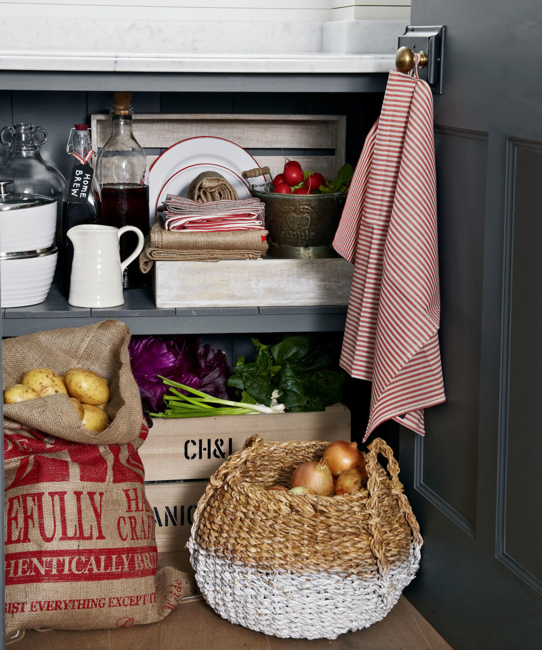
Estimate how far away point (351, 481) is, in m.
1.563
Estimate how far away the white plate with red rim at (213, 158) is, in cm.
205.7
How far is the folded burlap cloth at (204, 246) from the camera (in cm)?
169.2
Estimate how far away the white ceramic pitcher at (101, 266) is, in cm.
167.7
